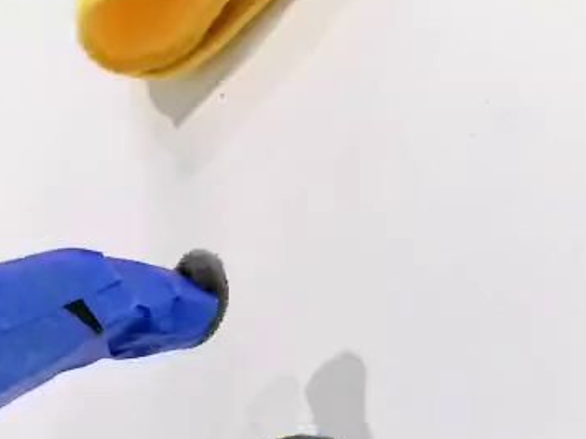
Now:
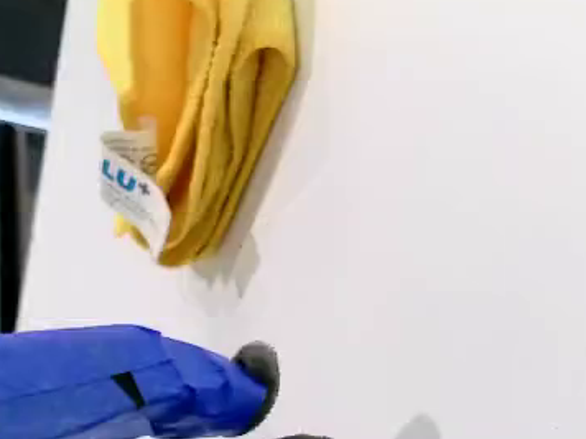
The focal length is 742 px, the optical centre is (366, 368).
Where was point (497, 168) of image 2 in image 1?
out of view
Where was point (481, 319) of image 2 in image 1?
[549, 340]
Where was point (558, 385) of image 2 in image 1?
out of view
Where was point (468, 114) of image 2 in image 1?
out of view
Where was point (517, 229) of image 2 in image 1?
out of view
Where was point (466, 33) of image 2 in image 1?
out of view
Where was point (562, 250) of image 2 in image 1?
out of view
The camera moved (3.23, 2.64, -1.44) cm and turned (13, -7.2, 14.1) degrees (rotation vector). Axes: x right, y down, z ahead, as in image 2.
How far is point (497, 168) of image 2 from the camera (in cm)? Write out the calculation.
Match in image 1: out of view, so can't triangulate
Estimated depth ≈ 15.5 cm
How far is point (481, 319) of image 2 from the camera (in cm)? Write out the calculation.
Match in image 1: (549, 340)
Lens distortion: small
Corrected for the turn = (549, 340) rotated by (-13, 7.2, -14.1) degrees = (662, 452)
Parallax in x = 662 - 481 = 181 px
Pixels from centre = 662 - 366 = 296 px
Depth = (focal length * move right - pixels from centre * move ahead) / parallax = (742 * 3.23 - 296 * (-1.44)) / 181 = (2396.66 - (-426.24)) / 181 = 2822.9 / 181 = 15.6 cm
